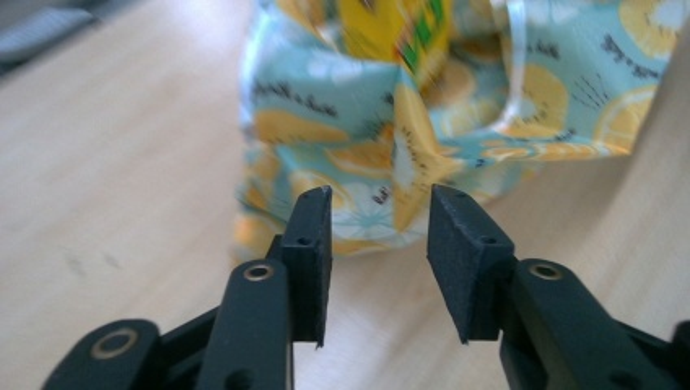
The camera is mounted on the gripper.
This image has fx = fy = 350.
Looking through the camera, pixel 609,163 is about twenty-two centimetres away.
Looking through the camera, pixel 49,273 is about twenty-five centimetres away.
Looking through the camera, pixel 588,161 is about twenty-three centimetres away.
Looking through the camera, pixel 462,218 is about nine centimetres away.
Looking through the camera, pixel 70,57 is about forty-one centimetres away.
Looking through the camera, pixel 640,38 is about seventeen centimetres away.
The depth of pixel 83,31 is forty-four centimetres.
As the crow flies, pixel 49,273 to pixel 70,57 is twenty-nine centimetres.
